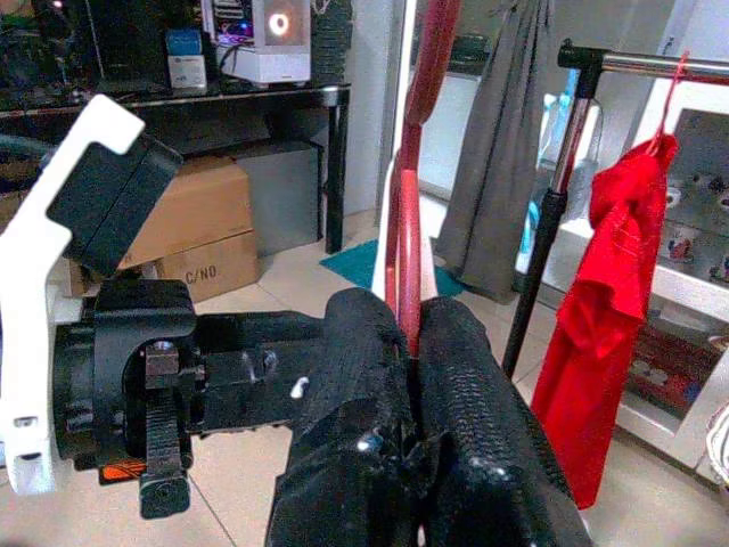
What distance separates the spot at pixel x=373, y=334 from the spot at pixel x=516, y=210?
[A] 1273 mm [B] 700 mm [C] 4206 mm [D] 2313 mm
Answer:
[A]
Work out how far the spot at pixel x=88, y=149 is from the camera's viewpoint.
[A] 125 mm [B] 42 mm [C] 25 mm [D] 73 mm
Answer:
[A]
Between the spot at pixel x=296, y=29 and the spot at pixel x=34, y=192, what's the distance?
[A] 1391 mm [B] 2933 mm
Answer:
[A]
Does the spot at pixel x=296, y=29 appear closer to the camera than the spot at pixel x=295, y=439 in this picture?
[A] Yes [B] No
Answer:
[B]
Can you tell me which is farther away, the spot at pixel x=516, y=210 or the spot at pixel x=34, y=192?
[A] the spot at pixel x=34, y=192 [B] the spot at pixel x=516, y=210
Answer:
[B]
Give the depth of the spot at pixel x=589, y=73 relative to the camera.
[A] 633 mm [B] 1356 mm
Answer:
[A]
Please tell me the depth of the spot at pixel x=373, y=334 as seen from the camera.
[A] 183 mm [B] 48 mm [C] 75 mm [D] 117 mm
Answer:
[C]
